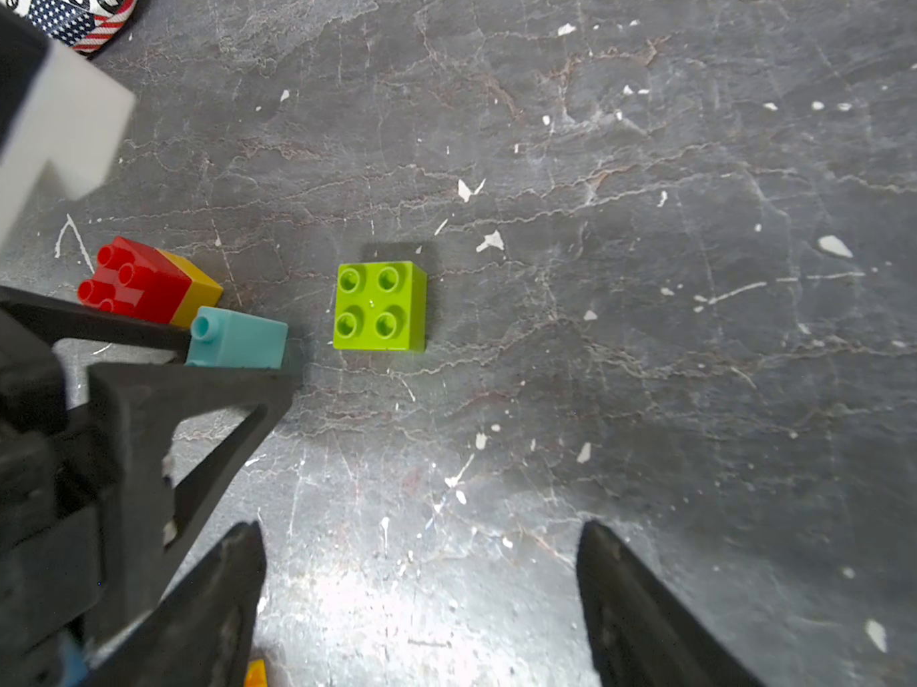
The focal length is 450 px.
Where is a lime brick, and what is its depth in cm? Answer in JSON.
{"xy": [381, 305], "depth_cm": 16.9}
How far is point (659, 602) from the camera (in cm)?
7.1
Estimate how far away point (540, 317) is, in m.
0.17
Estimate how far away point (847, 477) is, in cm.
13.4
